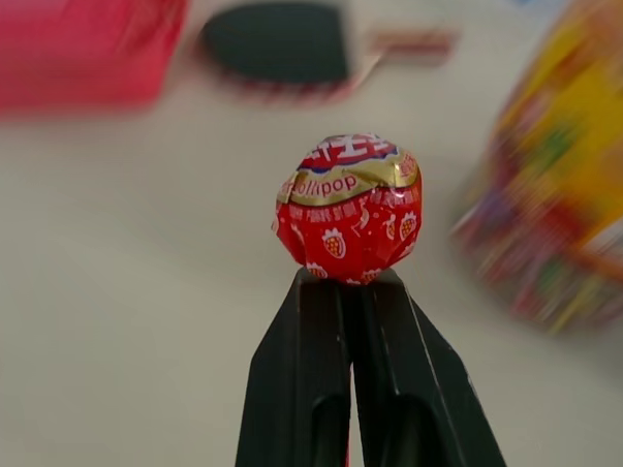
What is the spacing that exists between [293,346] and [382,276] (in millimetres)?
26

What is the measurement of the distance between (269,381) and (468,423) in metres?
0.029

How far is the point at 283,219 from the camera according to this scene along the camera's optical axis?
0.081 m

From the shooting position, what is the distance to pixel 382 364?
63mm

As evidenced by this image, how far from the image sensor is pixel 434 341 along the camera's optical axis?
66 millimetres

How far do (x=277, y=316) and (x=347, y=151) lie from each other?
3.5 cm

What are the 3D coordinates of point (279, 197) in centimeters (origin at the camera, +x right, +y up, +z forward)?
(-0.7, 0.7, 8.4)

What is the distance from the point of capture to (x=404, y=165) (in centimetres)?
7.9

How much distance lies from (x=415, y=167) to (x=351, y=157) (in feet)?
0.043

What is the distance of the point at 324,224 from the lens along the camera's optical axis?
76mm

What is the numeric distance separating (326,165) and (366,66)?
289 mm

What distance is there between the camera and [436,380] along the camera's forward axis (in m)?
0.060

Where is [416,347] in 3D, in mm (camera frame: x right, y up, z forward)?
(17, -18, 65)

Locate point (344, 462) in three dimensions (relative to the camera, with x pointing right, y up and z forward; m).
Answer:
(0.005, -0.036, 0.063)

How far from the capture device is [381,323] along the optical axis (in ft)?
0.226

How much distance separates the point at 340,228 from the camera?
7.5 centimetres

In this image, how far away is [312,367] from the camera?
0.060 m
